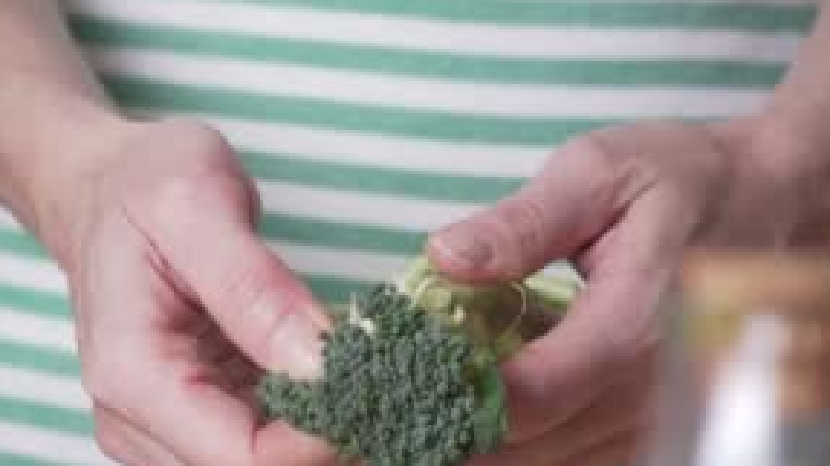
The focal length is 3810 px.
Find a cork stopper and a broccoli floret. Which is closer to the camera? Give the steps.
Cork stopper: at (799, 322), depth: about 65.0 cm
Broccoli floret: at (417, 369), depth: about 107.6 cm
Comparison: 65.0 < 107.6
Closer to the camera: cork stopper
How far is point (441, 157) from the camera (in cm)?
139.3
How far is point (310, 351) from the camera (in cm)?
111.5
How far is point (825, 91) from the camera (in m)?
1.27
